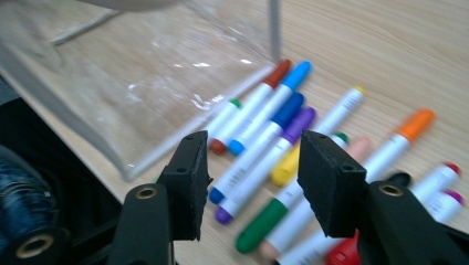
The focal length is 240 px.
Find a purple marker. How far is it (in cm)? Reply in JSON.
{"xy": [266, 166], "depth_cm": 20.3}
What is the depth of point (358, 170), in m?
0.068
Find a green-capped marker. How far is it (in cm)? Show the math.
Pixel: (266, 224)
Endpoints: (238, 251), (281, 203)
Size in the image = sqrt((281 - 238)^2 + (251 - 203)^2) = 64 px
Physical size: about 4.7 cm
Depth = focal length * physical size / size in the image = 240 * 4.7 / 64 = 17.6 cm
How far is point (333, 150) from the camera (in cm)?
8.0
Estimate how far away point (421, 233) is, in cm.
5.2
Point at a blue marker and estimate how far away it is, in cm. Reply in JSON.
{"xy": [260, 146], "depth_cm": 21.3}
